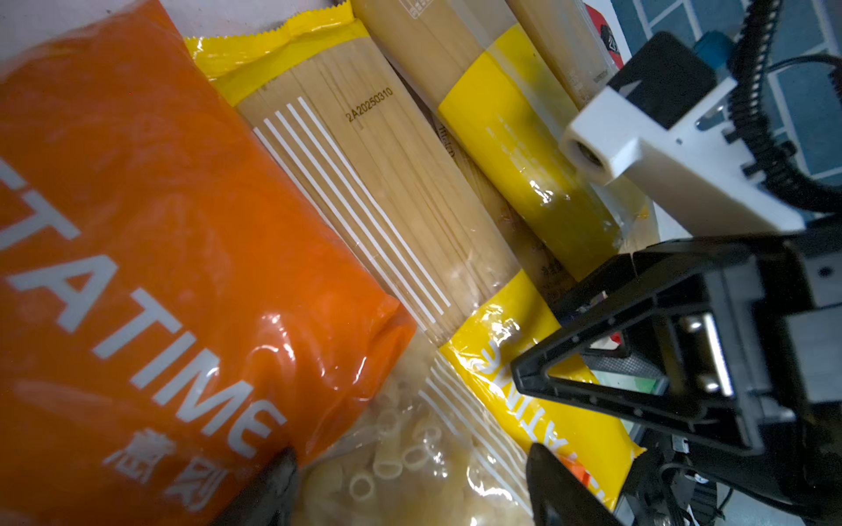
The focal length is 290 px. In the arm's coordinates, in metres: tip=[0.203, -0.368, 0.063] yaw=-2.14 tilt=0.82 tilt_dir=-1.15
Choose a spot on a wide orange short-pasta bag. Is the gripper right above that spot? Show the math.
Wide orange short-pasta bag: pixel (136, 228)
Going straight down, the gripper lands at: (391, 449)
Error right in the image ≈ -0.075 m
Error up in the image ≈ 0.062 m
Image right, in the arm's axes = (cos(yaw), sin(yaw)) = (cos(-2.14), sin(-2.14)) = (-0.539, -0.842)
Image up, in the arm's axes = (-sin(yaw), cos(yaw)) = (0.842, -0.539)
Move = error right × image right + error up × image up = -0.075 × (-0.539, -0.842) + 0.062 × (0.842, -0.539) = (0.093, 0.030) m
New position = tip + move = (0.203, -0.368) + (0.093, 0.030) = (0.296, -0.338) m
Length of the move = √(0.093² + 0.030²) = 0.098 m
Lined up (within 0.02 m)? 0.098 ≥ 0.02, so no
